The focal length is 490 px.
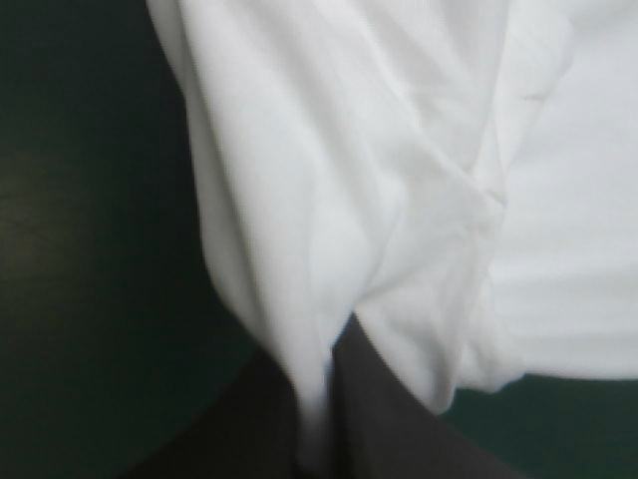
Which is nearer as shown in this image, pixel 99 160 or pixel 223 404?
pixel 223 404

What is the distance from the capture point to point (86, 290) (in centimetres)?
17.7

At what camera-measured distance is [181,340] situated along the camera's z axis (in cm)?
18.4

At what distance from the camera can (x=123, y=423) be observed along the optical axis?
185 mm

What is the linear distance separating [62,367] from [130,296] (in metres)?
0.035

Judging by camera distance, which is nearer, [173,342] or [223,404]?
[223,404]

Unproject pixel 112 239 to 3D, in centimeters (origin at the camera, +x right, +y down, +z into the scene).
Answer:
(-7.2, 0.9, 17.6)

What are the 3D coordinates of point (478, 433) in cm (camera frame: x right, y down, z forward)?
(6.9, 9.2, 20.9)

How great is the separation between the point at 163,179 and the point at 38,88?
4.9 cm

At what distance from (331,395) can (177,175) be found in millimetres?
110

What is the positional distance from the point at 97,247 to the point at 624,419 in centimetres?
23.0

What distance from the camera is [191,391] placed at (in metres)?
0.187

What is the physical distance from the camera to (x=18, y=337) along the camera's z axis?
0.578 feet

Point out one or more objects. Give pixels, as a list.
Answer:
- T-shirt [399, 170]

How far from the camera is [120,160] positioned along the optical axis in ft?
0.562

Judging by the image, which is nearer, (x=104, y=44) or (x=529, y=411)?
(x=104, y=44)

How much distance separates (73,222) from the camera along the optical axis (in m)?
0.173

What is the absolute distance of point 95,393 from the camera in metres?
0.183
